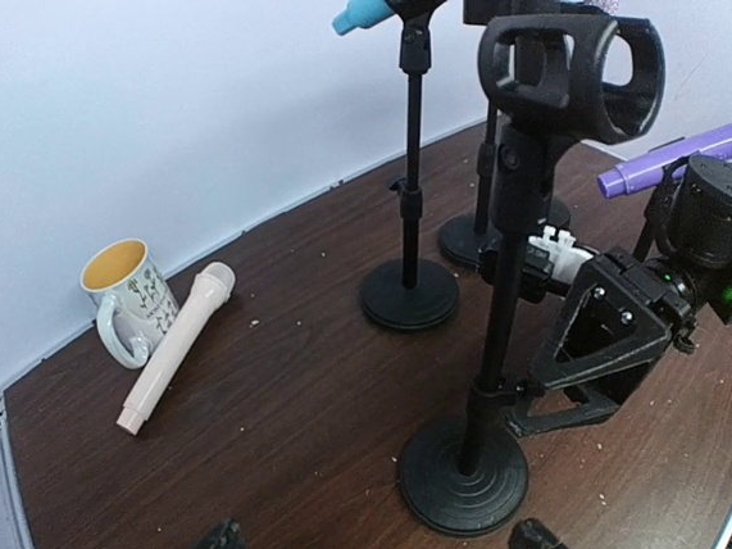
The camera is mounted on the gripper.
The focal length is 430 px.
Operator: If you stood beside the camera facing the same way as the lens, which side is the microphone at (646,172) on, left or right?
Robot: right
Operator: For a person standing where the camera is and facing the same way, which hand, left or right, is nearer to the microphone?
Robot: right
